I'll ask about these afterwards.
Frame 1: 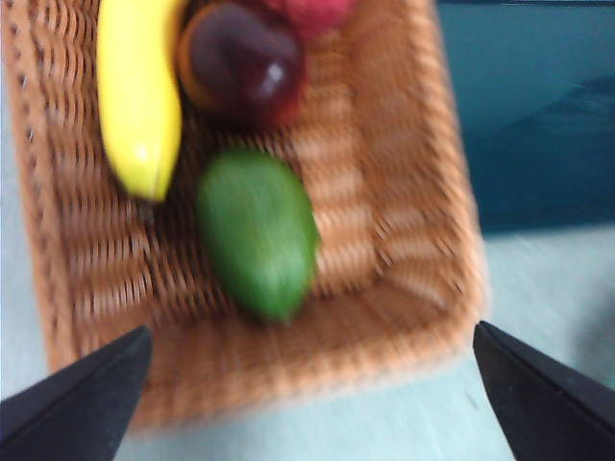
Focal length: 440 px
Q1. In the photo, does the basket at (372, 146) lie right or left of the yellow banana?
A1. right

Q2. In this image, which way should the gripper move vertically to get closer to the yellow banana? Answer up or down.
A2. up

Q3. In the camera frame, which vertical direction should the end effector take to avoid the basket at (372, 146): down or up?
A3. down

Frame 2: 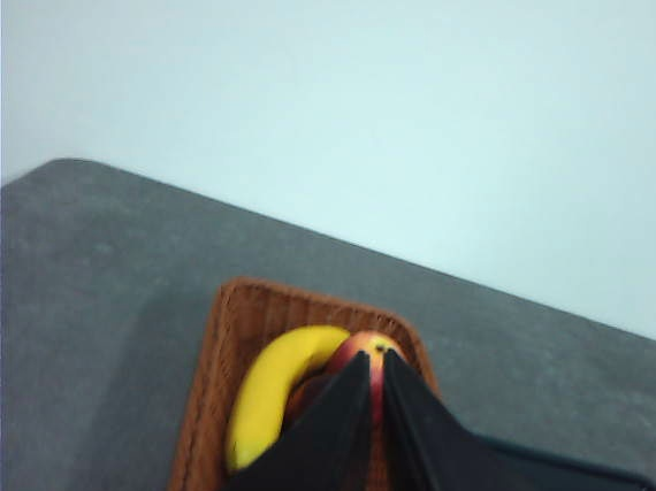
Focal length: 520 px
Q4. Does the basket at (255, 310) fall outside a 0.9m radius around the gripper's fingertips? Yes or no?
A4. No.

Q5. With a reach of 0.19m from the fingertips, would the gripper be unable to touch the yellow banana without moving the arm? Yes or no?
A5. Yes.

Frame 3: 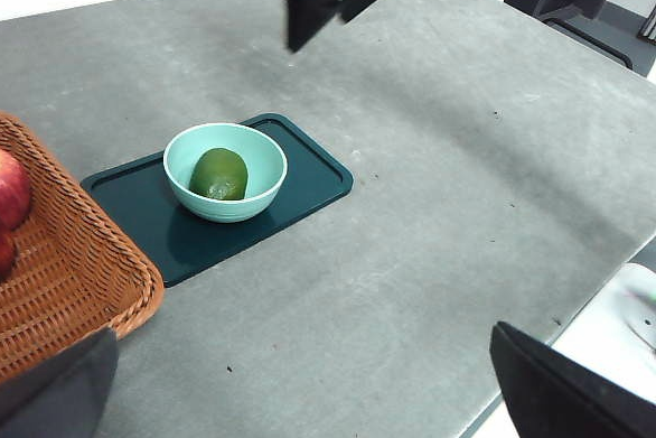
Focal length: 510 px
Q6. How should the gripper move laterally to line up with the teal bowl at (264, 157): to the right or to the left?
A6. left

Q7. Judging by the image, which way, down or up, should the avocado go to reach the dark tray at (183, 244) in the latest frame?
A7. down

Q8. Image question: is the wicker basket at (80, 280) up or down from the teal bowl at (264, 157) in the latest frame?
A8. down

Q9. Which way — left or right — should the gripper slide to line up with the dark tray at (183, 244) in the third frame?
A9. left

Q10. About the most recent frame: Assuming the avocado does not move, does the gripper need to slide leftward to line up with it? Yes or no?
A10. Yes.

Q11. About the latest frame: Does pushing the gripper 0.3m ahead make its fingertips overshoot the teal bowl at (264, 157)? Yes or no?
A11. No.

